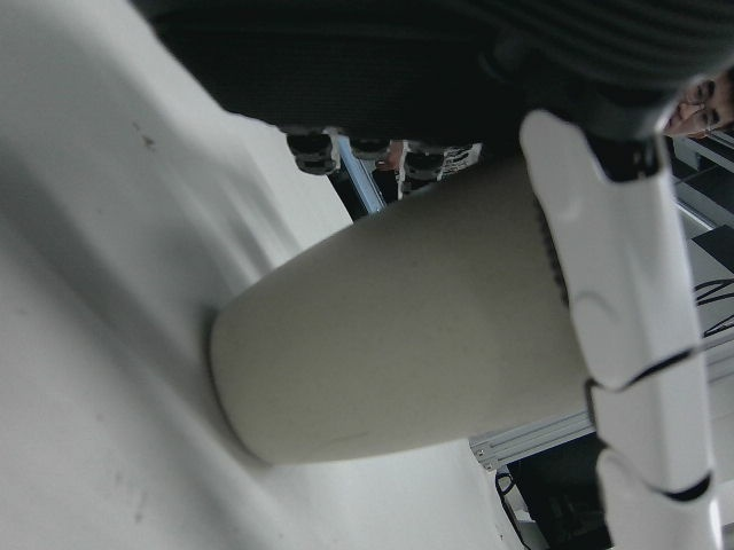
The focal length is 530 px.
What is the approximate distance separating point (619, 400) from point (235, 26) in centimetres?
8.1

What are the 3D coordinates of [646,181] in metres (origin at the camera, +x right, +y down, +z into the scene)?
(0.037, -0.012, 0.070)

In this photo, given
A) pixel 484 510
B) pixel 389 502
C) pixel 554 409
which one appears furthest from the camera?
pixel 484 510

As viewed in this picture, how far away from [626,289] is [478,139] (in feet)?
0.118

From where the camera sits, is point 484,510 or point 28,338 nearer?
point 28,338

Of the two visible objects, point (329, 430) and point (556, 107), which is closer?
point (556, 107)

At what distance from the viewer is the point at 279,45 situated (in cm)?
7.7

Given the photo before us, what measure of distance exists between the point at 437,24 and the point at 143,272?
0.105m

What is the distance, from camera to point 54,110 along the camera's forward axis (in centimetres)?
13.5

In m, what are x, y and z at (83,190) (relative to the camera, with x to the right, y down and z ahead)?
(-0.071, -0.020, 0.132)

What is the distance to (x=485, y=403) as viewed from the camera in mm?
116

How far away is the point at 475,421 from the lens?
12.0cm

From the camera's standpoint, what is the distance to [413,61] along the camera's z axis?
7.8cm

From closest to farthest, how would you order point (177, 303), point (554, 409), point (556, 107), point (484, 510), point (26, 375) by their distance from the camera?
point (556, 107), point (26, 375), point (554, 409), point (177, 303), point (484, 510)

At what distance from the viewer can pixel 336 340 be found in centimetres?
12.1

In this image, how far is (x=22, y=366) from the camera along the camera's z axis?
0.307 feet

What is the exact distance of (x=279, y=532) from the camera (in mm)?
154

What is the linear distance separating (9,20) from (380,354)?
0.124 metres

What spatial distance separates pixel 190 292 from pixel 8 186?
0.062 m

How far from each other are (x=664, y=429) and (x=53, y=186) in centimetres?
13.2

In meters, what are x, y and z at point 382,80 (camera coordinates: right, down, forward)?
(0.002, -0.029, 0.081)

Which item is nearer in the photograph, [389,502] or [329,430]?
[329,430]

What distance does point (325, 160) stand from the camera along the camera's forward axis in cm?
16.8
